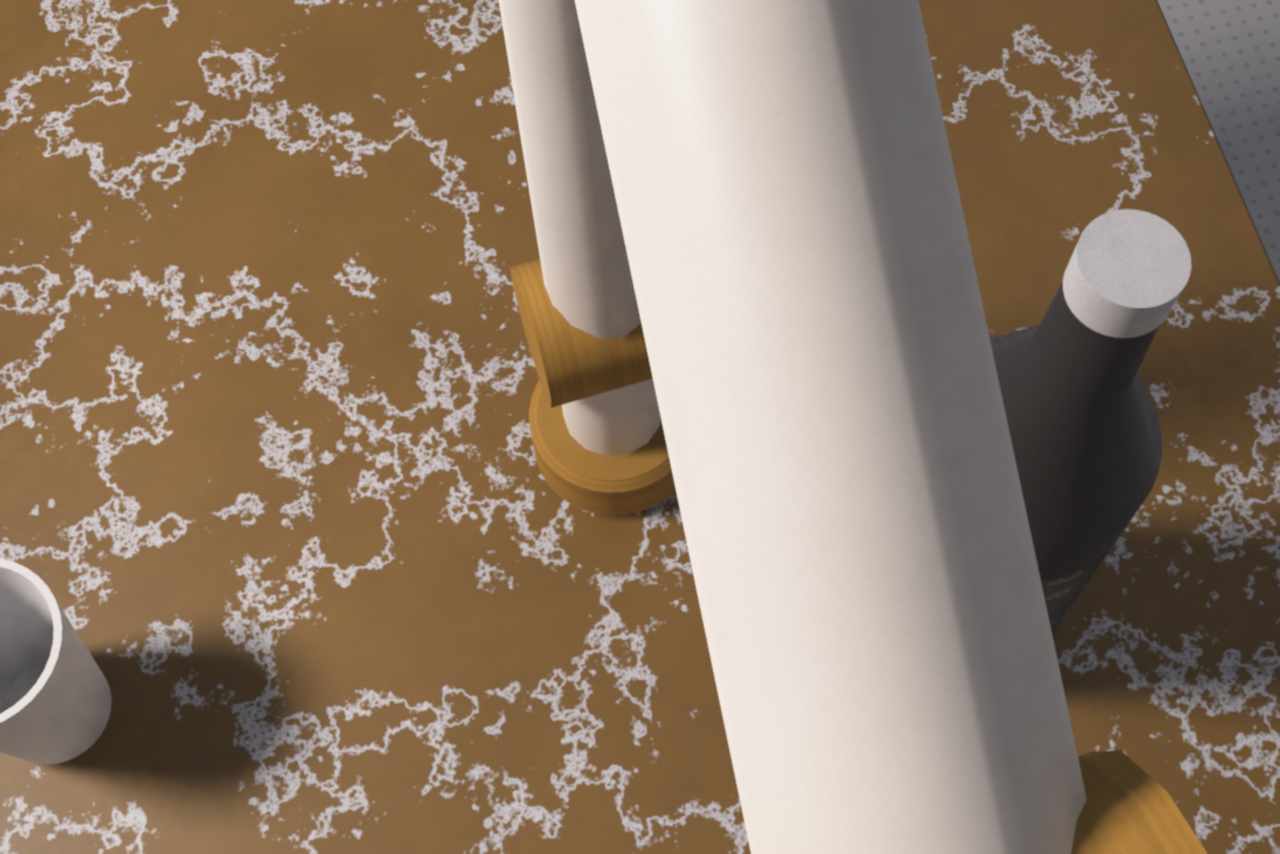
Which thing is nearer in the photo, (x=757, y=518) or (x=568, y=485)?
(x=757, y=518)

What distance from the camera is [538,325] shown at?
2.009ft

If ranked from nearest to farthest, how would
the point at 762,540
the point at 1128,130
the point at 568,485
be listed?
1. the point at 762,540
2. the point at 568,485
3. the point at 1128,130

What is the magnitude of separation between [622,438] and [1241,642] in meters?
0.276

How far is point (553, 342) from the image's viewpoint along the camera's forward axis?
0.613 metres

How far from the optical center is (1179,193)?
2.629 ft

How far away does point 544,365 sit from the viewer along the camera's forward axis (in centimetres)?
61.5

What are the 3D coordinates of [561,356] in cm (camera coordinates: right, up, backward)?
(-2.9, 2.6, -61.5)

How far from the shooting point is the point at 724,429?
0.198 m

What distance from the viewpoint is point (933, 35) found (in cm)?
84.1

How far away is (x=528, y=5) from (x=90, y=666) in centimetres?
35.0

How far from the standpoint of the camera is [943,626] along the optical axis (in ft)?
0.631

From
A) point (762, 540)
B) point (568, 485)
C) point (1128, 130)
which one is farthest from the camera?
point (1128, 130)

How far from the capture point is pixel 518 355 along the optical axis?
0.771 m

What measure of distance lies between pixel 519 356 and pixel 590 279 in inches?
7.66

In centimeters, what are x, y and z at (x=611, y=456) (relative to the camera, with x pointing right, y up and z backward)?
(-1.2, -1.3, -71.2)

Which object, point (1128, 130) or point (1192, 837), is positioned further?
point (1128, 130)

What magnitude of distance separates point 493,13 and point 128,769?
408 millimetres

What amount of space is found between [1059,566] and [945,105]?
33.8 cm

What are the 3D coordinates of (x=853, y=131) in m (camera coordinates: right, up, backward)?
(0.025, 0.034, -0.194)

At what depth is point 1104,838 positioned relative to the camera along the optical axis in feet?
0.651

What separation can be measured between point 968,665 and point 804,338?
1.65 inches

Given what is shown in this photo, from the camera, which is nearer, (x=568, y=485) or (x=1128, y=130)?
(x=568, y=485)
